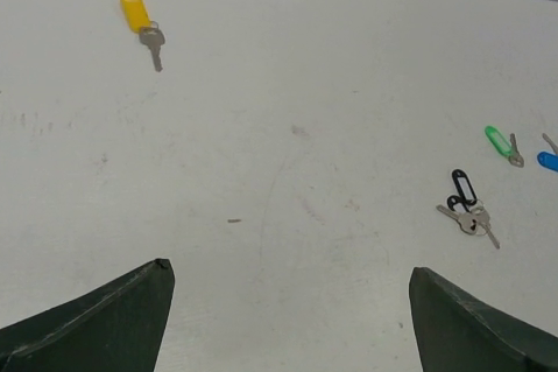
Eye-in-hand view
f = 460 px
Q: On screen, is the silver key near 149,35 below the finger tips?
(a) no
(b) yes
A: (a) no
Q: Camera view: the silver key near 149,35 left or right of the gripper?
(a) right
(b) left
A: (b) left
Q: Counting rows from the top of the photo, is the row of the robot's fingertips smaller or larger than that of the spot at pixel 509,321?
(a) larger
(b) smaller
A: (b) smaller
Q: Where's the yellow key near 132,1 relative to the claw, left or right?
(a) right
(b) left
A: (b) left
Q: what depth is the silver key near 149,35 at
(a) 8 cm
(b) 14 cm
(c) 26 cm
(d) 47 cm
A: (d) 47 cm
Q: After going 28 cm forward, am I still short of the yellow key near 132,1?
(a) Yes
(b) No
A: (a) Yes
